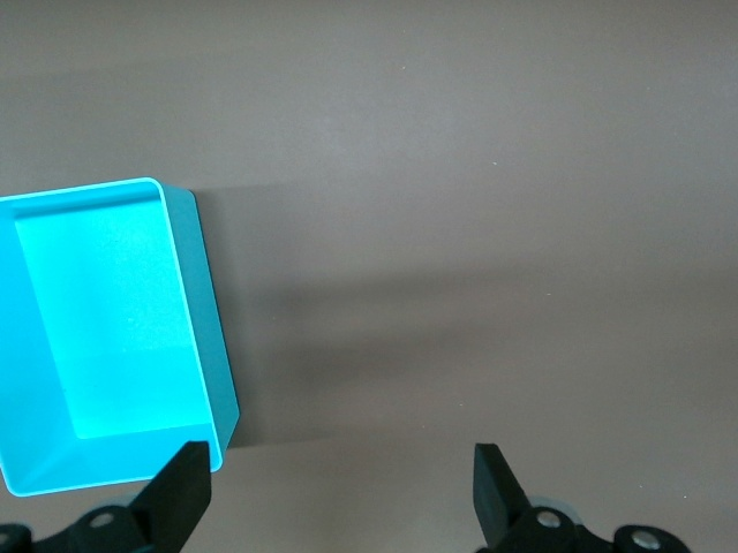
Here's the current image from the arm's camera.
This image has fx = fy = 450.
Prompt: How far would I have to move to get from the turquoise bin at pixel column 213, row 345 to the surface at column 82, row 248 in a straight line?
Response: around 20.4 cm

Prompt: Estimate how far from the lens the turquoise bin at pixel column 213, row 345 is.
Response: around 52.3 cm

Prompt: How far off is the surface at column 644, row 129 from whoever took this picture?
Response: around 52.2 cm

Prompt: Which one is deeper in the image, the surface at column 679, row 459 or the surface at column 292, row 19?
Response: the surface at column 679, row 459

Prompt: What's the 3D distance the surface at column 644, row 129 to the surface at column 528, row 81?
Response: around 15.0 cm

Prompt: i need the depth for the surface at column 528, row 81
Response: around 51.0 cm

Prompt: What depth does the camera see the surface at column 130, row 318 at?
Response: around 55.9 cm

